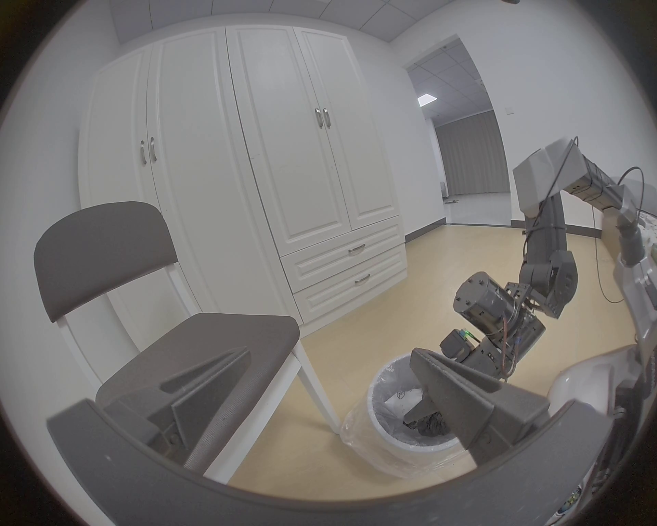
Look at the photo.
Please tell me the depth of pixel [203, 147] as seen from the camera. (in cm) -> 53.3 centimetres
Please identify which of pixel [336, 327] and pixel [281, 349] is nearest the camera. -> pixel [281, 349]
How much further away from here is pixel [219, 148] than pixel [329, 416]? (in cm) -> 21.1 centimetres
What's the distance from my viewpoint to pixel [418, 220]? (in cm) -> 201.0 centimetres
Please tell me the depth of pixel [241, 126] as seen from the camera. (in cm) -> 58.1 centimetres
need distance pixel [203, 147] to pixel [281, 349]
(in cm) -> 78.3 centimetres
How much distance lies between pixel [241, 126] and pixel [329, 416], point to point? (in cm) -> 104.8 centimetres
